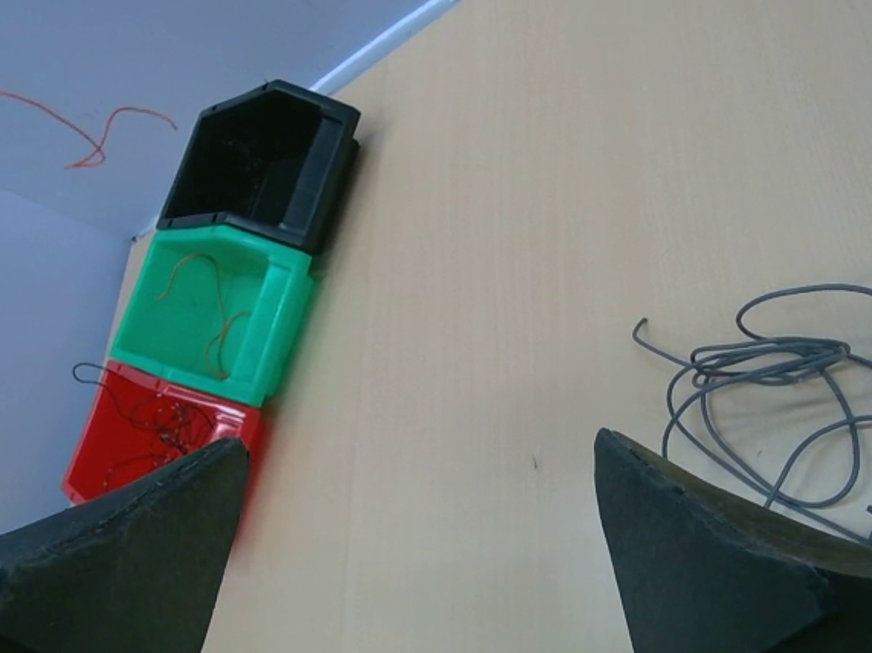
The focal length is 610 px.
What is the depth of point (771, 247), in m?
0.253
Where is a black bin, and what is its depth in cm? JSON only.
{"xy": [269, 156], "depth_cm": 57.6}
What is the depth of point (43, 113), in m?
0.645
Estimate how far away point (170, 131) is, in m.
0.671
